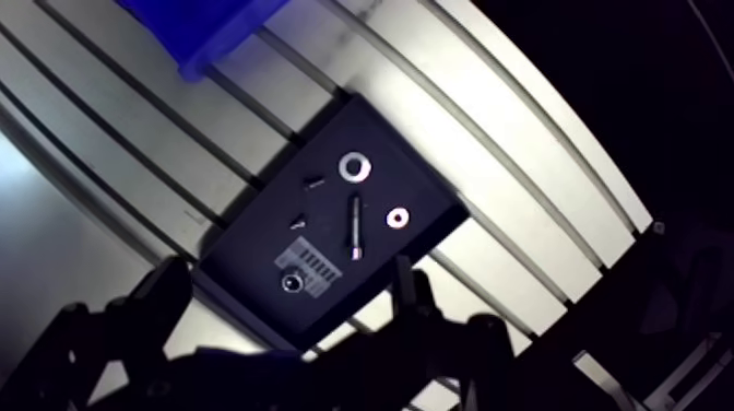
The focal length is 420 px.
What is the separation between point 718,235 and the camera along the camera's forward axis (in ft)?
2.10

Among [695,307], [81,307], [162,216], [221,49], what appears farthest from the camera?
[695,307]

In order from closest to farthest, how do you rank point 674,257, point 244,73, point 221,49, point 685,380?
point 221,49 < point 244,73 < point 674,257 < point 685,380

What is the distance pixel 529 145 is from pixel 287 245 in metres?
0.22

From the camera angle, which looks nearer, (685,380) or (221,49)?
(221,49)

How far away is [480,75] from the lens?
0.31 meters

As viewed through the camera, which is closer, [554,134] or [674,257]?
[554,134]

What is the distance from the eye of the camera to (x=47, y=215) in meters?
0.34

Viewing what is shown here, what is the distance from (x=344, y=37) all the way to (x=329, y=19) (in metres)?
0.02

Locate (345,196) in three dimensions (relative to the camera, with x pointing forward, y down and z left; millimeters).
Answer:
(336, -16, 14)

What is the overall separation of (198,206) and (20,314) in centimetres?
31.6

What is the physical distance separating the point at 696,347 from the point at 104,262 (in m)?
2.48

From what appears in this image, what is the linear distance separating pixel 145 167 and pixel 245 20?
16.8 cm

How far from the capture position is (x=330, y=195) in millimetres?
335

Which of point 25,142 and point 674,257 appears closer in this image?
point 25,142

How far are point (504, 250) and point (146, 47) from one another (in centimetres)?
35.7

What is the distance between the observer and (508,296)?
37.5 cm

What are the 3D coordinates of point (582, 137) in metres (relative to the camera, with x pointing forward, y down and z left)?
(0.322, -0.069, -0.190)

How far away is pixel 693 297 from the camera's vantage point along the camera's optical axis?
0.62 metres

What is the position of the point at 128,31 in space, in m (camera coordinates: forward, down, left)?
(0.290, -0.158, 0.199)

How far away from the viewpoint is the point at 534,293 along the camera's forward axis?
0.38m

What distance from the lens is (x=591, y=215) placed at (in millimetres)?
347

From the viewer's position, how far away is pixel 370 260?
355mm
